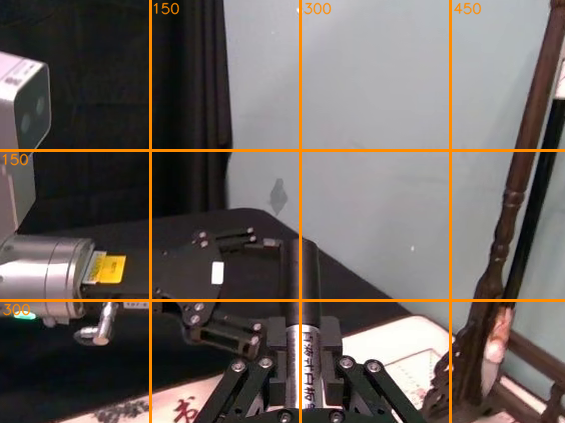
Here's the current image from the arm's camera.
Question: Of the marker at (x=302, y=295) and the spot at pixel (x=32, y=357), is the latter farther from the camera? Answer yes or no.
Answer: Yes.

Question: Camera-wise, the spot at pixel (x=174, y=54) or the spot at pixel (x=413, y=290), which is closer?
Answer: The spot at pixel (x=413, y=290).

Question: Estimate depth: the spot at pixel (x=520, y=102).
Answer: Around 14.1 inches.

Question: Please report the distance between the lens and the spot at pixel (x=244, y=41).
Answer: Around 32.8 inches.

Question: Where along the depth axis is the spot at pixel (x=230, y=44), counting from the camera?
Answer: Around 35.3 inches.

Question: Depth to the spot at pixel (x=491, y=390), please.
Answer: Around 11.7 inches.

